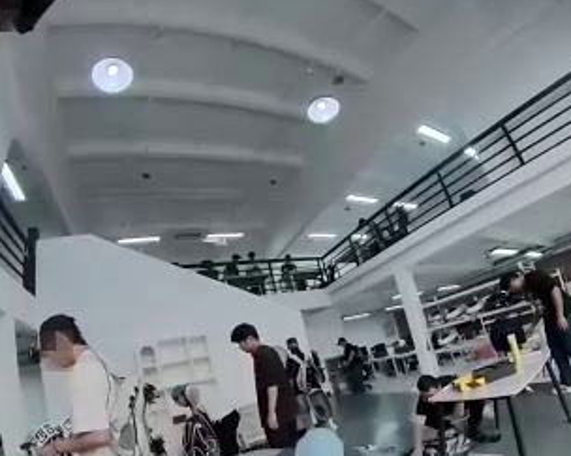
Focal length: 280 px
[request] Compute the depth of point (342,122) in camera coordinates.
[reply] I'd estimate 671 centimetres.
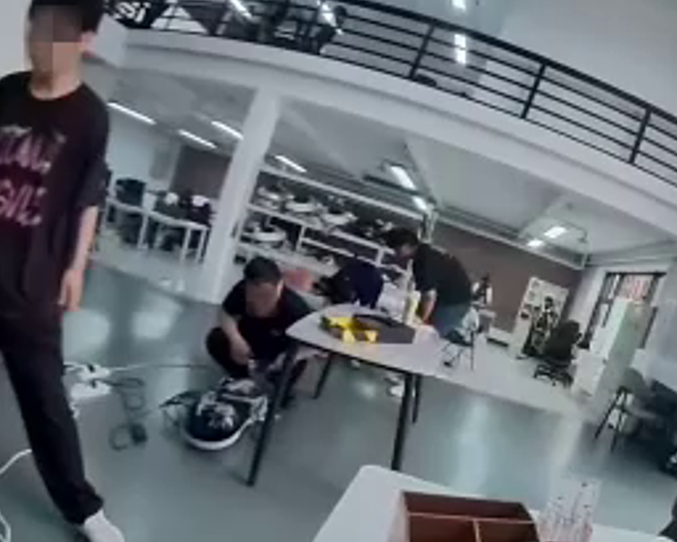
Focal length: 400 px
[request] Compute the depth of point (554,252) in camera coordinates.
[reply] I'd estimate 551 centimetres.
